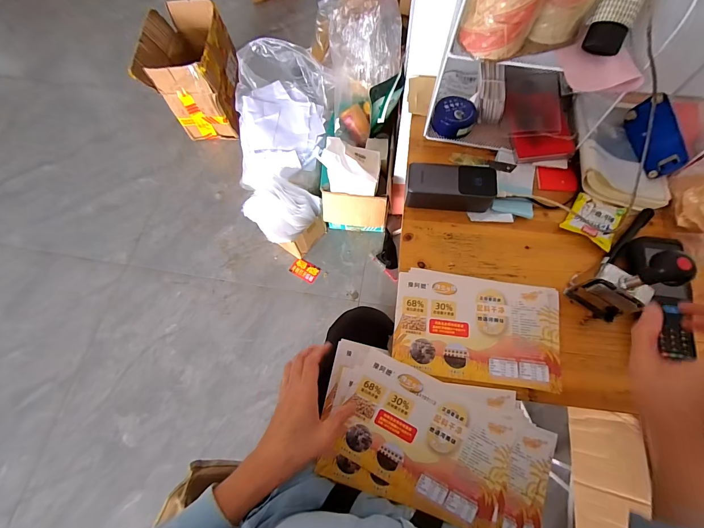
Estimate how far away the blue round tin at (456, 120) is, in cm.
55.3
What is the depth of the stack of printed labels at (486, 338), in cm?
44.8
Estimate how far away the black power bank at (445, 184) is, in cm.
50.0
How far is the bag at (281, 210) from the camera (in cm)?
93.4
